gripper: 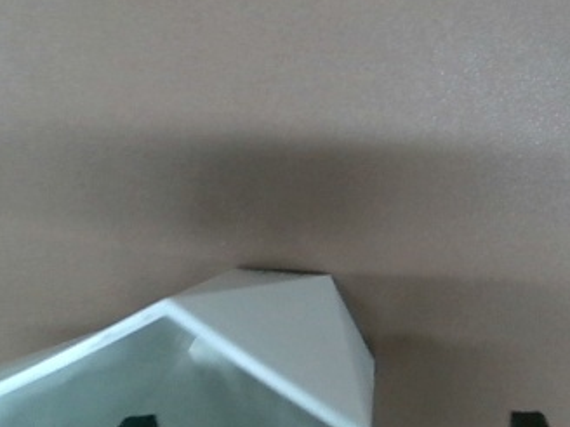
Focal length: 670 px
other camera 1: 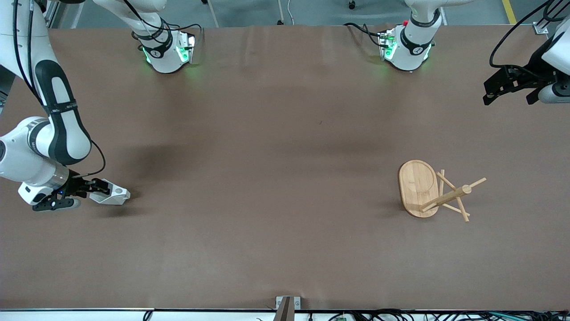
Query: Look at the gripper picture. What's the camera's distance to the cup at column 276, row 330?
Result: 15.2 cm
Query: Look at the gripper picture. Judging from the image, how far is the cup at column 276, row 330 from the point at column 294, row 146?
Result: 8.4 cm
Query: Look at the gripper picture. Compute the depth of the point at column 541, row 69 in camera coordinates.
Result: 20.0 cm
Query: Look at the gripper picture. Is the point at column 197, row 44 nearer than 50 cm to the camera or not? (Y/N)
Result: Y
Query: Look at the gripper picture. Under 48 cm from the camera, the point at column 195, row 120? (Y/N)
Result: Y
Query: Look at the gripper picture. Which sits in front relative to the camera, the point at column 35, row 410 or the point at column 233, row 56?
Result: the point at column 35, row 410
